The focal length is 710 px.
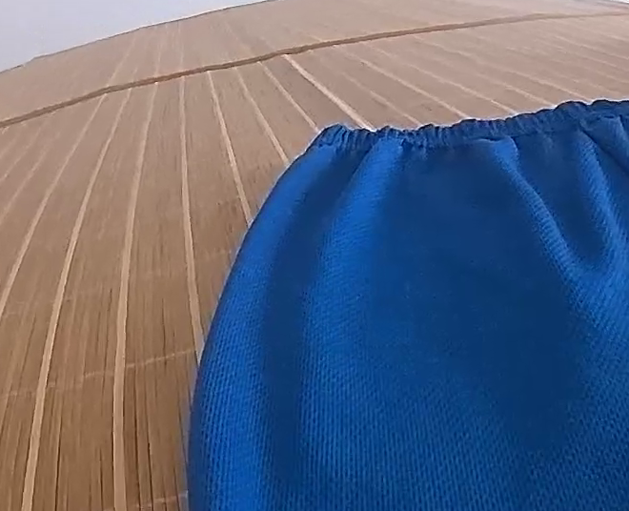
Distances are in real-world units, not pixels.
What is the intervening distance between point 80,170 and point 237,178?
0.489 feet

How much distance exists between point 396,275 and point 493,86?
0.296 m

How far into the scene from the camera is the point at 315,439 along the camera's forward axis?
0.179 m

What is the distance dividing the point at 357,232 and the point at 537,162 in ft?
0.311

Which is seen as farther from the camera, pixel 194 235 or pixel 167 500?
pixel 194 235

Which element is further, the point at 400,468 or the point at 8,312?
the point at 8,312

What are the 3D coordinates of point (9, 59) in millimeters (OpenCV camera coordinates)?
(-729, -481, 1532)

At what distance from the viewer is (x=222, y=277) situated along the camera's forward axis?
286 millimetres

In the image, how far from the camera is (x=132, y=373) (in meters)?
0.235

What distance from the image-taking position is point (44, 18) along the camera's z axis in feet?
4.983

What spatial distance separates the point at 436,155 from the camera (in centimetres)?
32.6

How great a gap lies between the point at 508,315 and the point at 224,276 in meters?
0.122

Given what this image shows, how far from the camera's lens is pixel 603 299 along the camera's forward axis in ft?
0.680

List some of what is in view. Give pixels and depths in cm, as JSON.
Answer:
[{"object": "bamboo mat", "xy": [17, 252], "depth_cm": 35.9}]

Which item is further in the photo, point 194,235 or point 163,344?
point 194,235

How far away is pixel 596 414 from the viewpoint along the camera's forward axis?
0.169 metres

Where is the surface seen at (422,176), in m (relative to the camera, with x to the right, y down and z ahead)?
(0.046, -0.035, 0.308)

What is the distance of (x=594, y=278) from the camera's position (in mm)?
218
